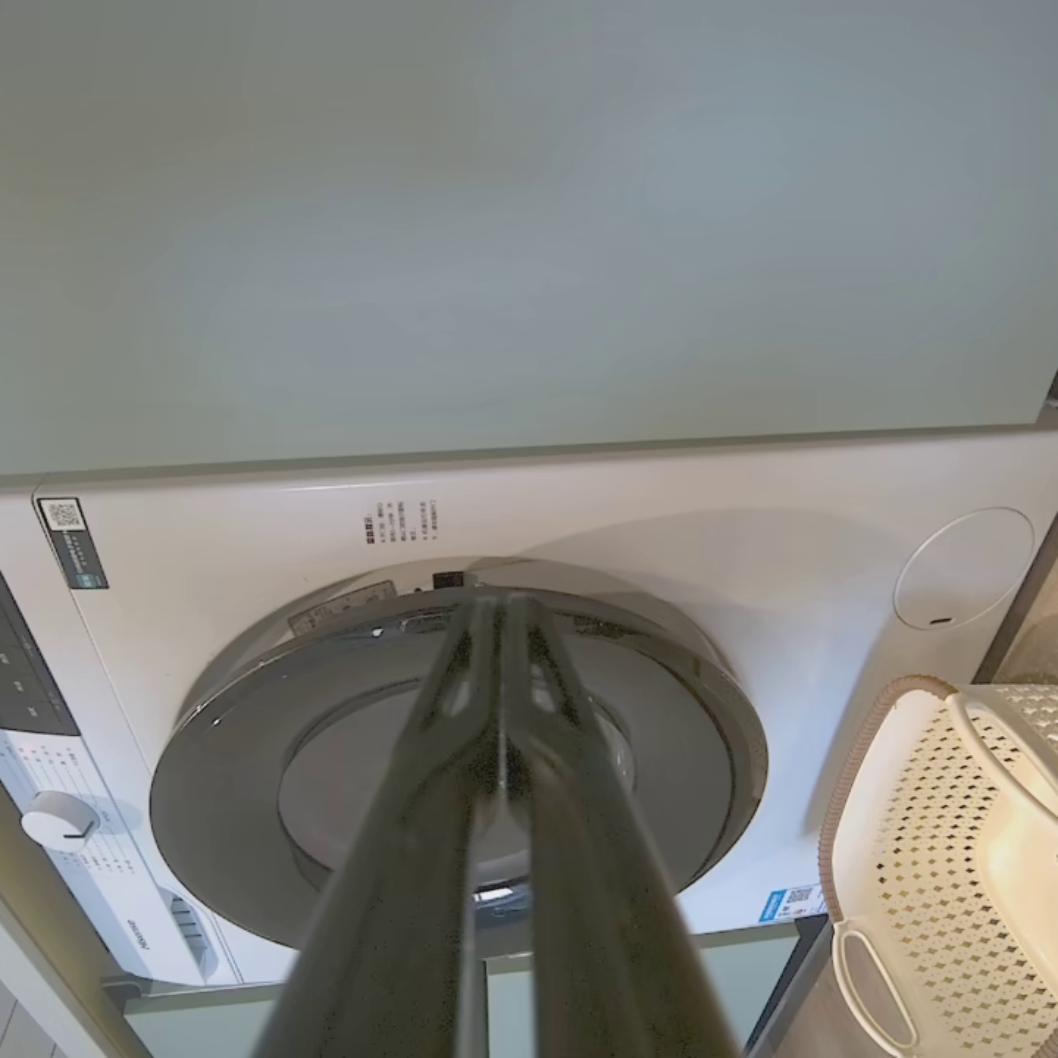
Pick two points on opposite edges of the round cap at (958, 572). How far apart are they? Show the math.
Physical span ≈ 11.3 cm
Edges: (894, 610), (1033, 529)
Span in the image = sqrt((1033 - 894)^2 + (610 - 529)^2) = 161 px
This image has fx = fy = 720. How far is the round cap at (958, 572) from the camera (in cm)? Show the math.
Depth = focal length * physical span / span in the image = 720 * 11.3 / 161 = 50.5 cm
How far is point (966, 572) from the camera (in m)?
0.516
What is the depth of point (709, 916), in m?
0.749
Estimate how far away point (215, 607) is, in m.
0.447
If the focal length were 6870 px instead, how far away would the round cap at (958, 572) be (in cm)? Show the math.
Depth = focal length * physical span / span in the image = 6870 * 11.3 / 161 = 482.2 cm
